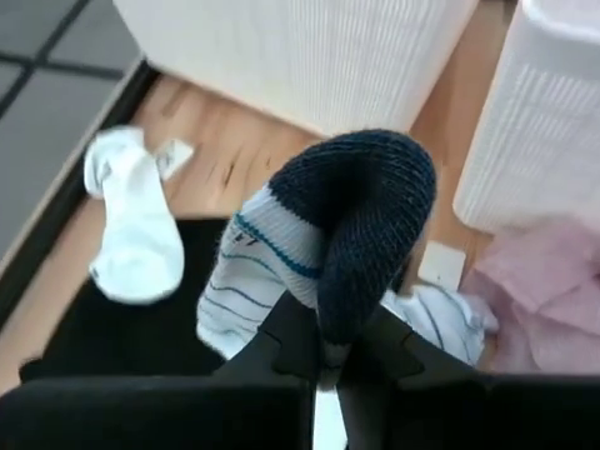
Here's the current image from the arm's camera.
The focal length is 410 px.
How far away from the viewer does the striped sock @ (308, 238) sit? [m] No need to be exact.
0.09m

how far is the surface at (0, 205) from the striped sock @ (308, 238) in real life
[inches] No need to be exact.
72in

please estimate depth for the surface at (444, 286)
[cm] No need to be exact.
35cm

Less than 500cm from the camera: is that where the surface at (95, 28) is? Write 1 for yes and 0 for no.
1

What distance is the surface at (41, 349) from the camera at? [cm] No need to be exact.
35cm

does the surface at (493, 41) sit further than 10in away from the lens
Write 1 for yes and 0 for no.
1

